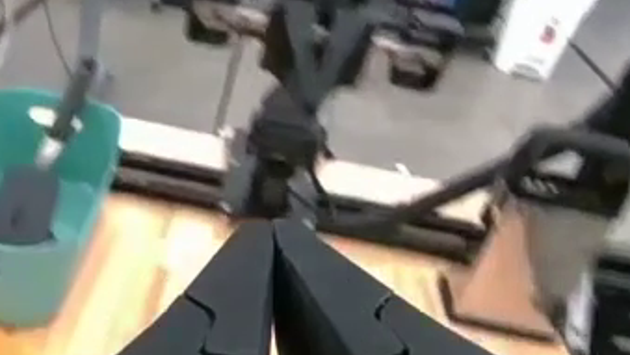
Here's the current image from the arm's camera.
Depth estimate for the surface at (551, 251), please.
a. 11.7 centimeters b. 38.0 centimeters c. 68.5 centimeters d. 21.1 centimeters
c.
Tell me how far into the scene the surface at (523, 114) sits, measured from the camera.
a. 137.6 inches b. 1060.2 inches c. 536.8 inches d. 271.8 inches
a.
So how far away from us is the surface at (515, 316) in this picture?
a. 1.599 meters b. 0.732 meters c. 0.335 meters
b.
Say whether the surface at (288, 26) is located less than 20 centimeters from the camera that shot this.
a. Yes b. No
b.
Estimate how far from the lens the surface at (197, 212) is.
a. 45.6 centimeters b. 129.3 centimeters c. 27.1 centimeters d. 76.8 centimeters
d.
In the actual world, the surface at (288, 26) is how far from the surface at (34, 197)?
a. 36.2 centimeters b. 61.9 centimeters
a.
